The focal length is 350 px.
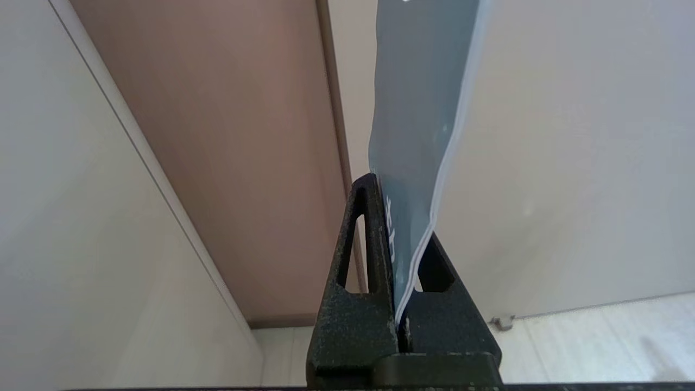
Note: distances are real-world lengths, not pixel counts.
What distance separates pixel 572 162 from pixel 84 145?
0.70 meters

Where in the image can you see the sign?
[420,108]

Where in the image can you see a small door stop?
(503, 322)

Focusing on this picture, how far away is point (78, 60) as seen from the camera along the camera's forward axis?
428mm

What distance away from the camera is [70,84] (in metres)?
0.41

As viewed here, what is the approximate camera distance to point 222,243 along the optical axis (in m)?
0.78

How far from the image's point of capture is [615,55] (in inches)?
18.89

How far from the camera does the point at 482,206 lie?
0.64 m

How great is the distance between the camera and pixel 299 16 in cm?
47.5

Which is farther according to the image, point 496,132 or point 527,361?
point 527,361

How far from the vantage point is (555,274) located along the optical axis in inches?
30.54

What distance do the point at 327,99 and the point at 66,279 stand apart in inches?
15.65

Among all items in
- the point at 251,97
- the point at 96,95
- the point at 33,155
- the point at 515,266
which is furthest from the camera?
the point at 515,266

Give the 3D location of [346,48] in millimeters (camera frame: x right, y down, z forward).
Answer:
(-3, -197, 462)

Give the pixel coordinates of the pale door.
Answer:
(570, 163)

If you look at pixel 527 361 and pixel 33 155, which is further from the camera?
pixel 527 361

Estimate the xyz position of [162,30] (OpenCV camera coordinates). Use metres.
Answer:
(-0.269, -0.246, 0.513)

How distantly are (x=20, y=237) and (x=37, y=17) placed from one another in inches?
9.37

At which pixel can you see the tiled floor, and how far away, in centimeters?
(598, 337), 87.3 centimeters

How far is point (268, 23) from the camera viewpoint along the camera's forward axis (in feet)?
1.65

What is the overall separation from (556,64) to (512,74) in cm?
5.8
